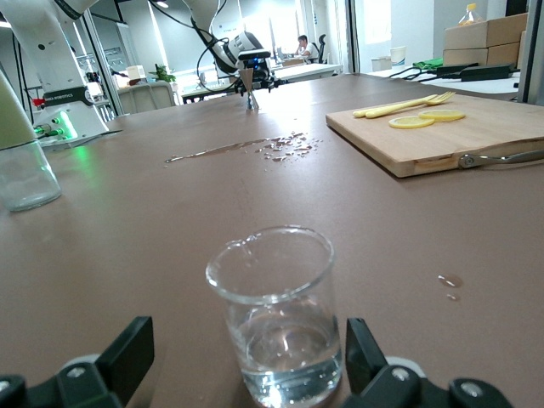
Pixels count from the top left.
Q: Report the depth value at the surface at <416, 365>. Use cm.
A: 13.0 centimetres
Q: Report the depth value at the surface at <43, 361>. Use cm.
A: 17.7 centimetres
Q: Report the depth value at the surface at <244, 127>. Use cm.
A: 73.9 centimetres
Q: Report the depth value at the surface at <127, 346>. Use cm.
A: 12.2 centimetres
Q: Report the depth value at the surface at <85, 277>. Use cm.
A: 25.2 centimetres
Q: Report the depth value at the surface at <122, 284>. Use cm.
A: 23.4 centimetres
